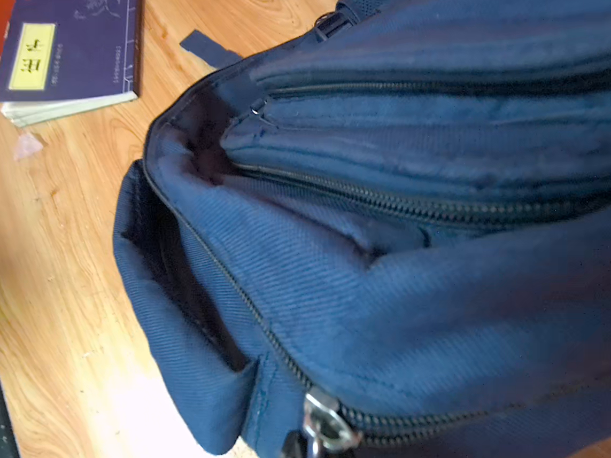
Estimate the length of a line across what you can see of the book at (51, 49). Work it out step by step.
Real size ≈ 13.9 cm
Edges: (2, 52), (140, 45)
Apparent size = √((140 − 2)² + (52 − 45)²) = 138 px
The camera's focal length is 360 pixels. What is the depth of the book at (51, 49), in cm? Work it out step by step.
Distance = focal length × real size ÷ apparent size = 360 × 13.9 ÷ 138 = 36.3 cm
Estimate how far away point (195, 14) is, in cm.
40.8
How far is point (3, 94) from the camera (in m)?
0.352
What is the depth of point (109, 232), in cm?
31.6
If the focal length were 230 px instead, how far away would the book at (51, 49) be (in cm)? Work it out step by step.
Distance = focal length × real size ÷ apparent size = 230 × 13.9 ÷ 138 = 23.2 cm
